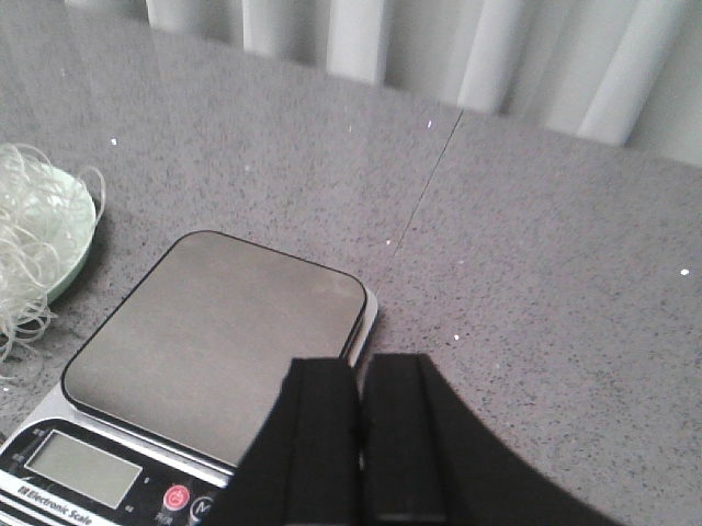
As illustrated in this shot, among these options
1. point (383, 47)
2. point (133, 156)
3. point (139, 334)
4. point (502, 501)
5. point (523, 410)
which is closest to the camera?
point (502, 501)

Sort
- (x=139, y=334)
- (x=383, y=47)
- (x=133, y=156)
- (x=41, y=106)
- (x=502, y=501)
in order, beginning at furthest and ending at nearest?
(x=383, y=47) → (x=41, y=106) → (x=133, y=156) → (x=139, y=334) → (x=502, y=501)

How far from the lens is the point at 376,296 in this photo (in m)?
0.391

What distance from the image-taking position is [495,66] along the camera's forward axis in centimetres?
55.3

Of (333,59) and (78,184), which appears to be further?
(333,59)

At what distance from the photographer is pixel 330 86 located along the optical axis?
59.9 cm

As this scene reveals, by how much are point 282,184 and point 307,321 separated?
0.597 ft

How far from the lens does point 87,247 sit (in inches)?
14.70

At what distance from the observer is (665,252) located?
1.467ft

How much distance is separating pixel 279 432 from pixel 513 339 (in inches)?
12.42

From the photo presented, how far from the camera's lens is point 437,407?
88mm

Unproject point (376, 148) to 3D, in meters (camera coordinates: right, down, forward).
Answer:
(0.028, -0.099, 0.523)

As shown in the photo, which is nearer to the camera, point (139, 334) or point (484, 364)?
point (139, 334)

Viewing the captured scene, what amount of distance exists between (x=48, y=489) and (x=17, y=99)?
0.420 meters

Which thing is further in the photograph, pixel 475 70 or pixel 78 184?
pixel 475 70

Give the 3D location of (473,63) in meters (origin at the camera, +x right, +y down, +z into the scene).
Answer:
(0.129, -0.193, 0.559)

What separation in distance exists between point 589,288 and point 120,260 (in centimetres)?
35.0

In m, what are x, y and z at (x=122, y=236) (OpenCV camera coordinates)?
(-0.172, -0.011, 0.415)

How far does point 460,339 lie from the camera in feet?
1.211

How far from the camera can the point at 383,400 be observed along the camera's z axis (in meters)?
0.094

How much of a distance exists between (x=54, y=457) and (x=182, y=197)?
9.10 inches

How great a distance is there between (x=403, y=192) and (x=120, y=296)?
245mm

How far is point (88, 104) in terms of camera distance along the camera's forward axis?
538 millimetres
